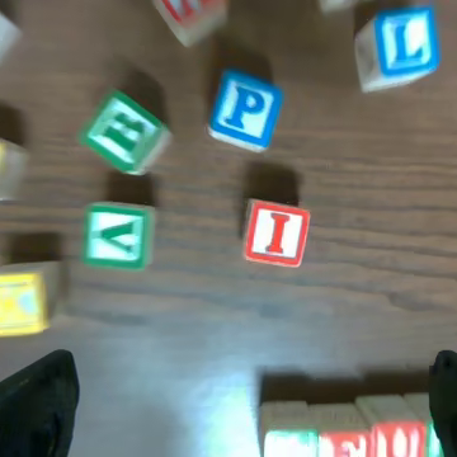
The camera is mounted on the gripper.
Prompt: To stop the red-faced cube near (278, 221) from being pushed sideways into the green-faced cube near (126, 135), which side of the red-faced cube near (278, 221) should a stopper go on, right or left, as the camera sees it?
Response: left

Prompt: Would sliding the green-faced cube near (126, 135) rightward in the image start closing the horizontal gap to the red-faced cube near (278, 221)?
Response: yes

